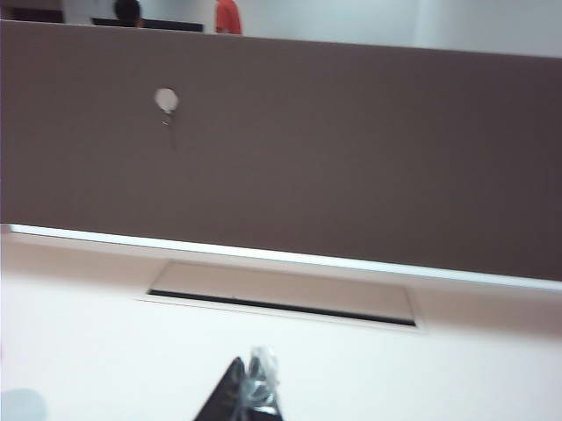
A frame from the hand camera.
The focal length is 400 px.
What distance is the spot at (169, 67) from the camera at, in mm? Digits only. Answer: 559
What distance is the spot at (9, 167) from the camera at, in mm? Digits only. Answer: 646
What distance is the spot at (66, 44) from the camera at, in mm? Digits only. Answer: 562
What distance is the spot at (29, 207) from the camera at, in mm? Digits only. Answer: 671
